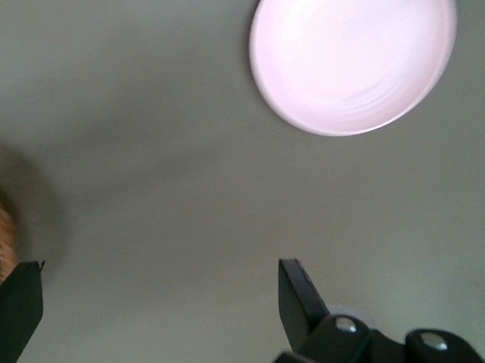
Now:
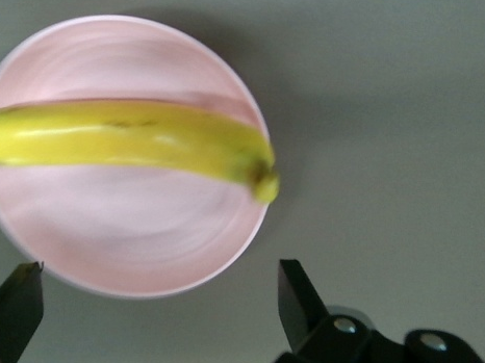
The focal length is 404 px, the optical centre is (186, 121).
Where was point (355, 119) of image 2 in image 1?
out of view
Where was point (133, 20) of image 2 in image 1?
out of view
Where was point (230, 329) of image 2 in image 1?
[421, 152]
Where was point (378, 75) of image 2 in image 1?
out of view
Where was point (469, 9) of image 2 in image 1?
out of view
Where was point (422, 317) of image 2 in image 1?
out of view
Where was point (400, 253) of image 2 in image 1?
out of view
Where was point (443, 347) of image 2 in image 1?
on the gripper
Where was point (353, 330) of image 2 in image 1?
on the gripper
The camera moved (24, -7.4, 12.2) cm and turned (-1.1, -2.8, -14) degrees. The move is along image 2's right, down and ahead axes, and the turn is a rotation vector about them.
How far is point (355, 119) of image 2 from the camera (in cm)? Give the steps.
Same point in image 1: out of view, so can't triangulate
Depth by eye ~ 26.2 cm
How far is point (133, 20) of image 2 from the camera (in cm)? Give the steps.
Same point in image 1: out of view, so can't triangulate
Depth by eye ~ 24.1 cm
